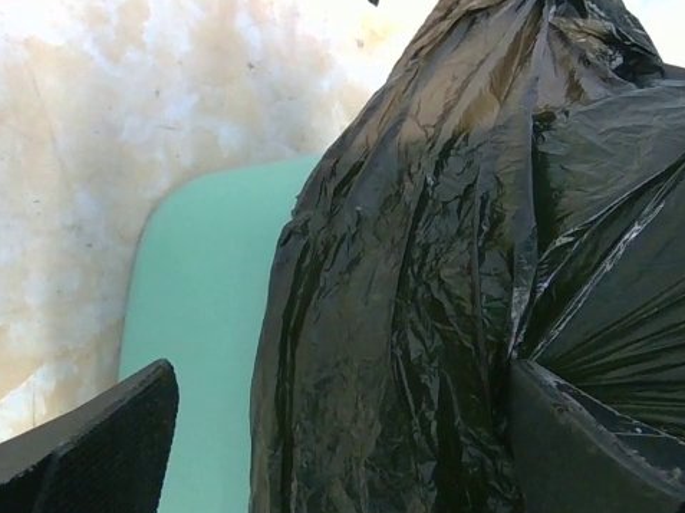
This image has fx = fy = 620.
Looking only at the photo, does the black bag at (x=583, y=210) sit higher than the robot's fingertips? Yes
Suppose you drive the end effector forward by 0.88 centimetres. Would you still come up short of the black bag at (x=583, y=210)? Yes
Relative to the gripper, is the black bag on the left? No
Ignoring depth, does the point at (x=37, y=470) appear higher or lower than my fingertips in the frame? Lower
